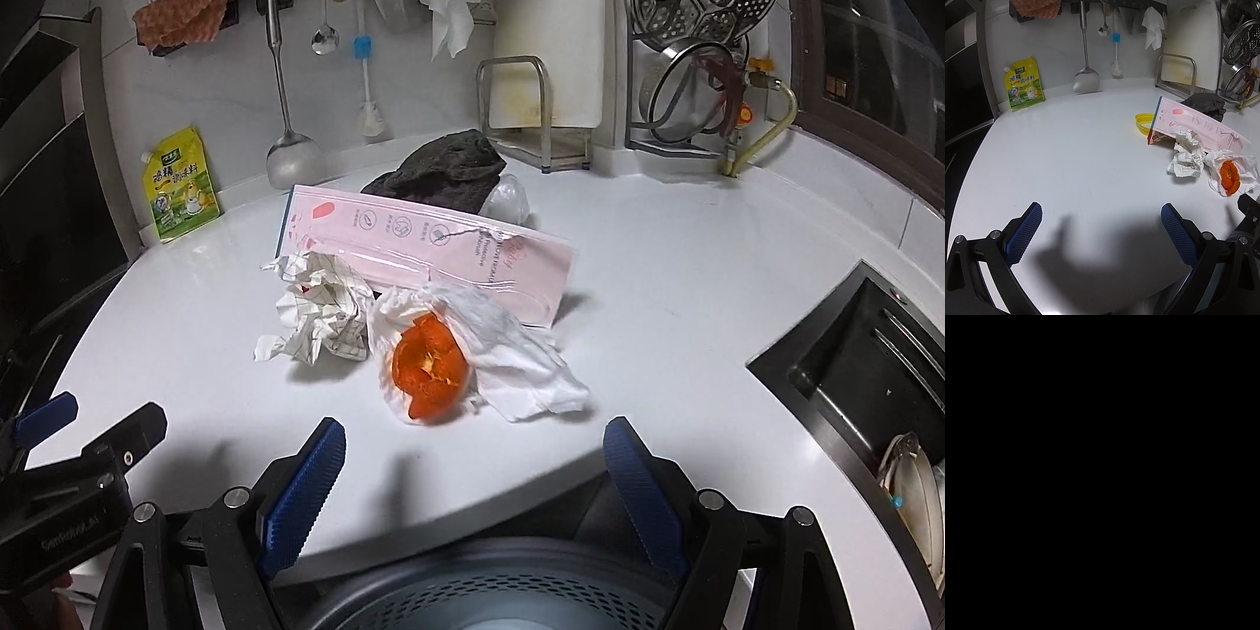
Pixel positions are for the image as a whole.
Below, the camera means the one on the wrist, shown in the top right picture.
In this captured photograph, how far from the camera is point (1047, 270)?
10.2 centimetres

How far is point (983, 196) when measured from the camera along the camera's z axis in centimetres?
16.6

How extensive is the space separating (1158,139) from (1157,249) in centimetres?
17.3

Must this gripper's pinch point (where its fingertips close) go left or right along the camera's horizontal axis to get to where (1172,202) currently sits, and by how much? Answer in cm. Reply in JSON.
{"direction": "right", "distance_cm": 8.4}

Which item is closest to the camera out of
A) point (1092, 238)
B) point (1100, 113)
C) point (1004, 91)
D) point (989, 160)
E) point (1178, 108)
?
point (1092, 238)

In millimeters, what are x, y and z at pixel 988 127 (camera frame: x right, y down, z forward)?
(-363, -99, 366)

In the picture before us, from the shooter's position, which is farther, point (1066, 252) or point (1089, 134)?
point (1089, 134)

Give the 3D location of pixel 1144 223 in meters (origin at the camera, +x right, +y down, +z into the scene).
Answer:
(0.044, 0.069, 0.140)

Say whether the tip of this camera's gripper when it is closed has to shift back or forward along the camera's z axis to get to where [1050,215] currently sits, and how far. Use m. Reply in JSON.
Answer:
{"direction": "forward", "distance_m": 0.022}

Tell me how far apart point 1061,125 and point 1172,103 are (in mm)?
230

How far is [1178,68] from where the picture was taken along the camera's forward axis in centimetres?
44.3

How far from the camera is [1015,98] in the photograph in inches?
16.77

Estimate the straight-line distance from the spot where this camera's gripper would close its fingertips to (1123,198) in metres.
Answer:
0.047

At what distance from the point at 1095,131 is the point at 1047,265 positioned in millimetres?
244

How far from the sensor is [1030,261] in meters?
0.107

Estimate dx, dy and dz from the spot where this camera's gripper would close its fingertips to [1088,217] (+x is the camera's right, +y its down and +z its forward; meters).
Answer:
(-0.014, 0.025, 0.020)

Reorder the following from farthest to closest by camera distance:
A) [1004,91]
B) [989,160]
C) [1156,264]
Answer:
[1004,91]
[989,160]
[1156,264]

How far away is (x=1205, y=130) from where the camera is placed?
184mm

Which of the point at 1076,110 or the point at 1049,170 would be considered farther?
the point at 1076,110

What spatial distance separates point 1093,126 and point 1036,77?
0.331 metres

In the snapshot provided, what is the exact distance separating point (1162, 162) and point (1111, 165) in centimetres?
7.8

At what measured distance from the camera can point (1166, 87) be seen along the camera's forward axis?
539 millimetres

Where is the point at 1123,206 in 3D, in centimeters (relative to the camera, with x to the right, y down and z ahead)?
(2.4, 5.5, 15.9)

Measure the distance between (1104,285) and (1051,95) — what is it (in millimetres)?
561

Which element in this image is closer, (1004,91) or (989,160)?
(989,160)

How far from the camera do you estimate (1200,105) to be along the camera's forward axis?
19.2cm

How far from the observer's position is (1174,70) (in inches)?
18.39
